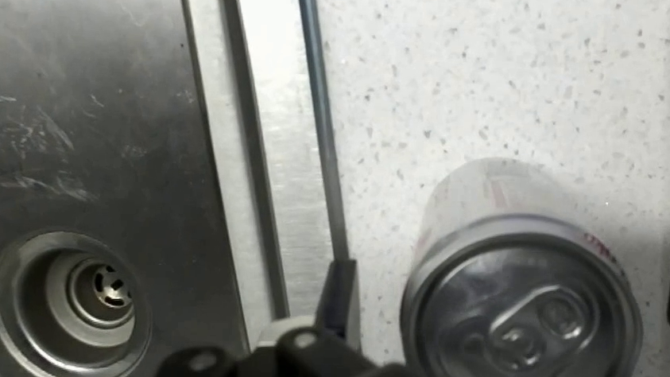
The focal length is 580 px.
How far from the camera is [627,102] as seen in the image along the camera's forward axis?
0.699ft

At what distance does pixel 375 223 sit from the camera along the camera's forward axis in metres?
0.238

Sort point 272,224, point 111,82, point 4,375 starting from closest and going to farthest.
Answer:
point 272,224 < point 111,82 < point 4,375

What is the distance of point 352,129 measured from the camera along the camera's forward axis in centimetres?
23.5

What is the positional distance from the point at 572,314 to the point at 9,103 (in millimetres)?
368

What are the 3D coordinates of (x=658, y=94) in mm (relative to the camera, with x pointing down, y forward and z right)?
(-36, 210, 122)

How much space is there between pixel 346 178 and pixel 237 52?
0.211ft

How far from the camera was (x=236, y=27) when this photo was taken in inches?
9.21

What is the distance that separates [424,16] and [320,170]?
2.82 inches

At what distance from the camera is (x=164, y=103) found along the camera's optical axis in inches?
14.40

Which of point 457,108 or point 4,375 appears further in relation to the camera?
point 4,375

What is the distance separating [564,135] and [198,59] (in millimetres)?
146

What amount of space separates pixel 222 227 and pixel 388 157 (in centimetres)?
7.3

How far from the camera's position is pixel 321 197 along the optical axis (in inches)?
9.19

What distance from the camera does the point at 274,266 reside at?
0.243 m

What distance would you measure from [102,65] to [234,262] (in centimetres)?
18.7

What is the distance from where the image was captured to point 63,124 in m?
0.382

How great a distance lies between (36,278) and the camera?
41.8 centimetres

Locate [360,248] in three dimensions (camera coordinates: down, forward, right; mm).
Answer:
(25, 240, 11)

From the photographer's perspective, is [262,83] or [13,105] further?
[13,105]

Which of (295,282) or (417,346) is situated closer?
(417,346)

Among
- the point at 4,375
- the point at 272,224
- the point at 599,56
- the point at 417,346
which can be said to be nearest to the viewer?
the point at 417,346

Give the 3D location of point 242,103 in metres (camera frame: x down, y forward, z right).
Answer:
(-0.033, 0.238, -0.036)
